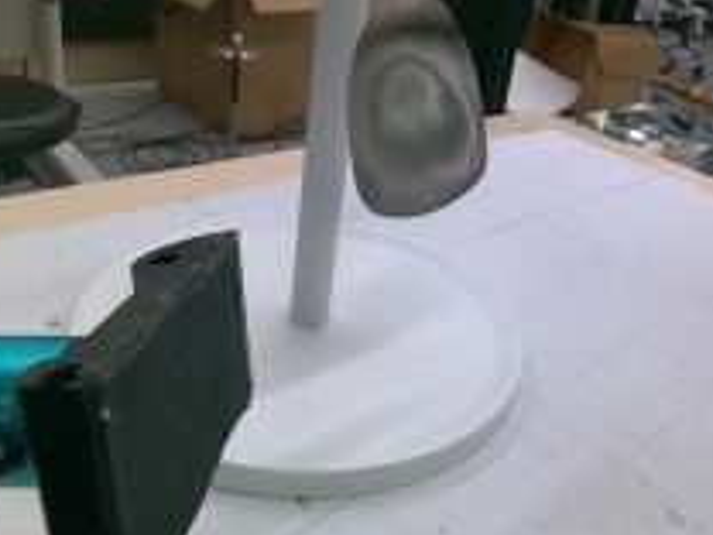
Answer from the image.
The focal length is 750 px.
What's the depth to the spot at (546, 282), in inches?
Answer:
roughly 17.3 inches
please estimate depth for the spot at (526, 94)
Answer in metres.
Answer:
roughly 2.580 metres
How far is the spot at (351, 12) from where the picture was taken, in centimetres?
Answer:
roughly 28.8 centimetres
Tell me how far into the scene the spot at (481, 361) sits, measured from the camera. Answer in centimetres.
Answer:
roughly 34.6 centimetres
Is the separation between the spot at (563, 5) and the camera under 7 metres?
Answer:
yes
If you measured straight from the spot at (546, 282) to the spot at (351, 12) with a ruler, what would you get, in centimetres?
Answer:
roughly 22.1 centimetres
